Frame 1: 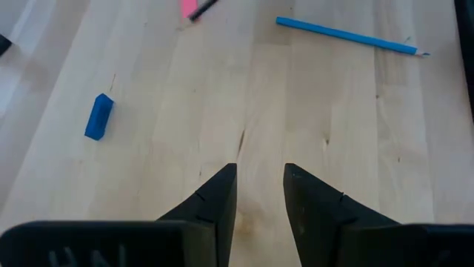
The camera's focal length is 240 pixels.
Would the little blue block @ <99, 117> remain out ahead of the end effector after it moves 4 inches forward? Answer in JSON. {"value": true}
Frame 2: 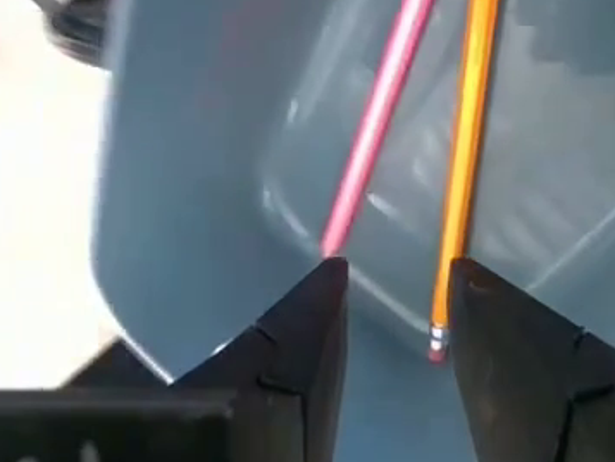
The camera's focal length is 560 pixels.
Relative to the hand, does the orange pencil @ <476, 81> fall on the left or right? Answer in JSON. {"value": "right"}
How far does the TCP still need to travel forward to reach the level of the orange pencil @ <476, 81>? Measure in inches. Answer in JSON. {"value_in": 2.7}
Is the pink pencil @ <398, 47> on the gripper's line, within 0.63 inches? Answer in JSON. {"value": false}
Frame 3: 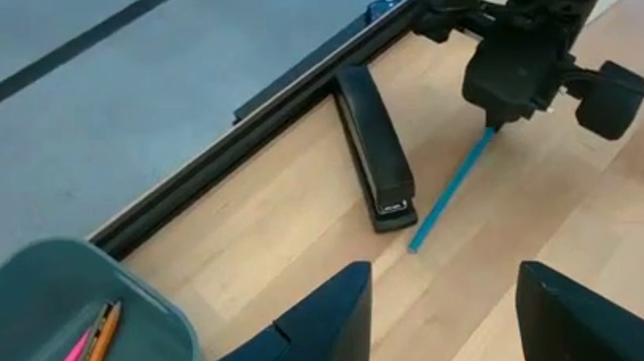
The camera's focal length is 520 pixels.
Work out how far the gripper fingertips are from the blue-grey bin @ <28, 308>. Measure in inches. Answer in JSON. {"value_in": 13.7}
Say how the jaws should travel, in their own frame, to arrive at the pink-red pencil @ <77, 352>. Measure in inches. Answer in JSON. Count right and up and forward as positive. {"right_in": -9.3, "up_in": -6.5, "forward_in": 8.0}
